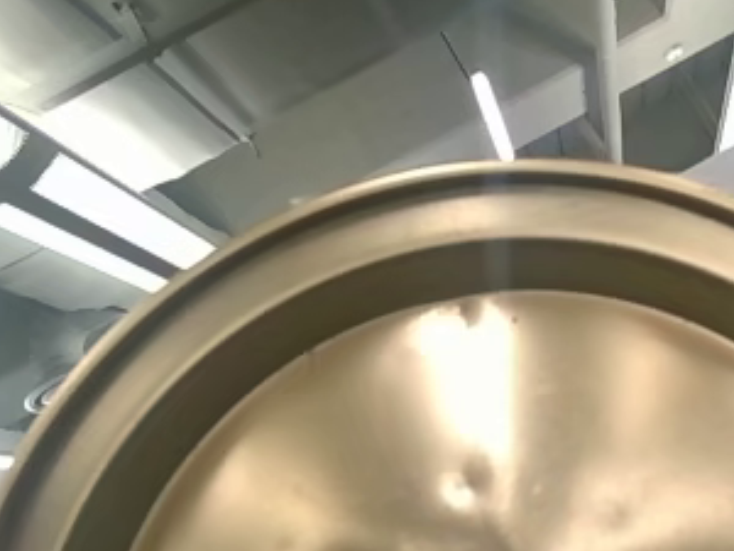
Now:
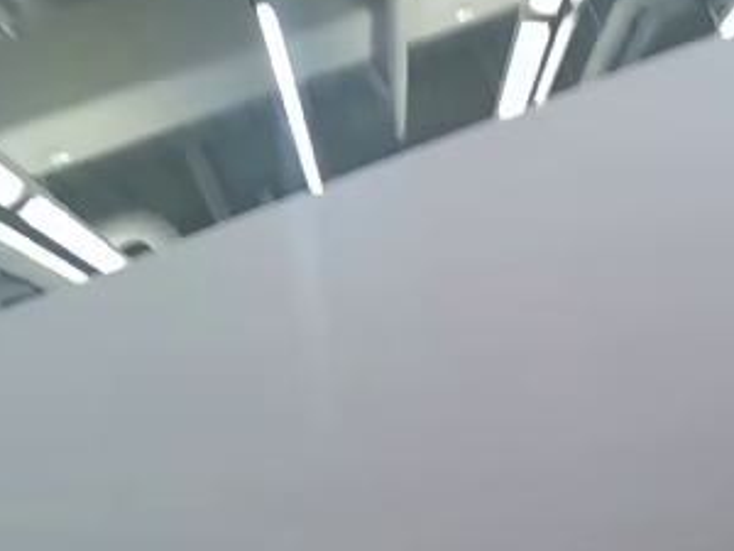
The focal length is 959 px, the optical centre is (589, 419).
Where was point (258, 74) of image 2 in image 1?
[476, 144]
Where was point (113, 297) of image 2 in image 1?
hidden
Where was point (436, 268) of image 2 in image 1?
out of view
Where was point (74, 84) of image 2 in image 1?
[307, 180]
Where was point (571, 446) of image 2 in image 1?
out of view
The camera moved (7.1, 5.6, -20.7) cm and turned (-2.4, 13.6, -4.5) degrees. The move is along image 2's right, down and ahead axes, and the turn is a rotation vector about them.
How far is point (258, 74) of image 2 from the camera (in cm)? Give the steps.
Same point in image 1: (476, 144)
Lens distortion: small
With the camera's turn undone = (476, 144) rotated by (2.4, -13.6, 4.5) degrees = (257, 65)
Parallax in y = 65 − 74 = -9 px, too small to triangulate
Depth ≈ 316.3 cm
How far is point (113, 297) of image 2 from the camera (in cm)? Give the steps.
Same point in image 1: hidden, so can't triangulate
Depth ≈ 55.4 cm
